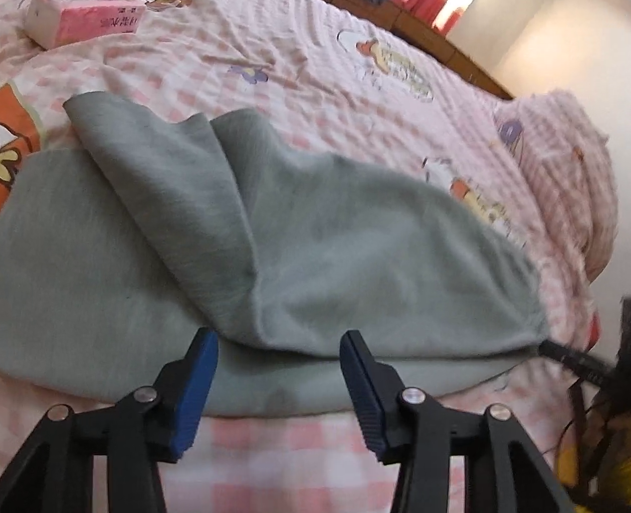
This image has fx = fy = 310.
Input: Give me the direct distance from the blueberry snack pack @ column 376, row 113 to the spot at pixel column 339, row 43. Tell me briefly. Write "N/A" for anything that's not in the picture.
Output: N/A
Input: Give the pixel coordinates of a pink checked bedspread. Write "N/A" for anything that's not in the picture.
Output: column 290, row 66
